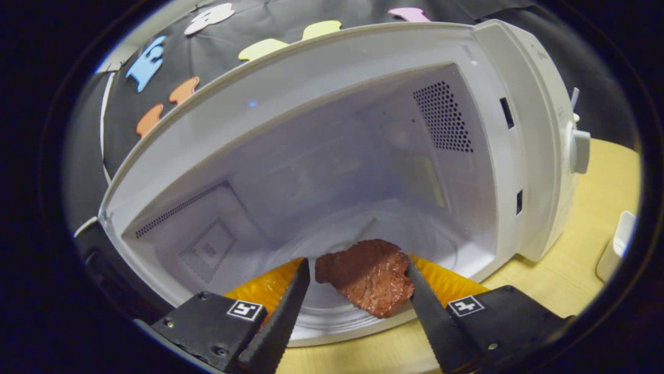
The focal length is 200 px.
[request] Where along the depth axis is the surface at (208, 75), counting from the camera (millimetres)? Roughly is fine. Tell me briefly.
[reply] Around 416 mm.
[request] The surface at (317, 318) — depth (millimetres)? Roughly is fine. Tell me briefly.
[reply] Somewhere near 150 mm.
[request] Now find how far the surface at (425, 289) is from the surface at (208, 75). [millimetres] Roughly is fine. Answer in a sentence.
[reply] They're about 730 mm apart.
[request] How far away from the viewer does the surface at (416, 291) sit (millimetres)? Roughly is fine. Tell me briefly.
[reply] About 95 mm from the camera.
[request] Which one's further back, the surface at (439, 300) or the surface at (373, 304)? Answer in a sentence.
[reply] My answer is the surface at (373, 304).
